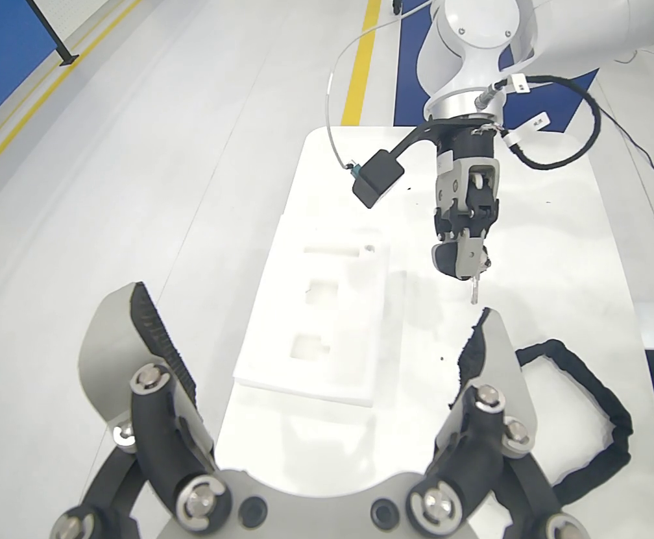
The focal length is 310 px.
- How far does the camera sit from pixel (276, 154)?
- 1.67 m from the camera.
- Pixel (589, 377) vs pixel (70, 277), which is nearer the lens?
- pixel (589, 377)
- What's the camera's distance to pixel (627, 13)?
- Roughly 0.27 m.
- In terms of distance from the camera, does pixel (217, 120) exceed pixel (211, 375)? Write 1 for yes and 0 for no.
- 1
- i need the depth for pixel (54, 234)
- 1.55 m from the camera.
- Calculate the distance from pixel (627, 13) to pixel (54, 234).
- It's about 2.13 m.
